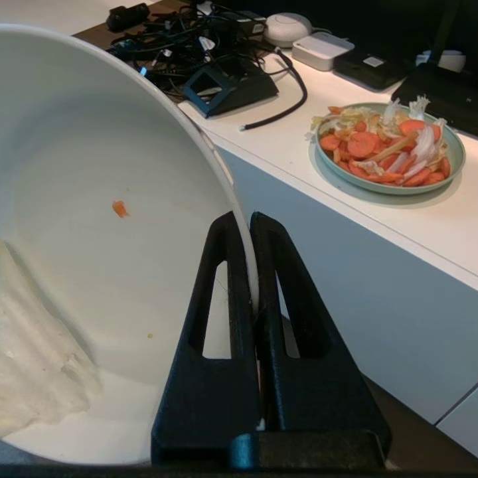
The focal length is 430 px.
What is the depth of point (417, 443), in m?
0.740
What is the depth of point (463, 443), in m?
0.624
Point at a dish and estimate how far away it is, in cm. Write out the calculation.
Pixel: (392, 148)
Opposite edges: (318, 154), (460, 142)
Apparent size = sqrt((460 - 318)**2 + (154 - 142)**2) = 143 px
Actual size ~ 19.6 cm
Distance from the camera = focal length * actual size / apparent size = 430 * 19.6 / 143 = 58.9 cm
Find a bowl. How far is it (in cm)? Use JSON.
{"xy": [451, 138], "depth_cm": 58.8}
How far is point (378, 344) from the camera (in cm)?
63.0
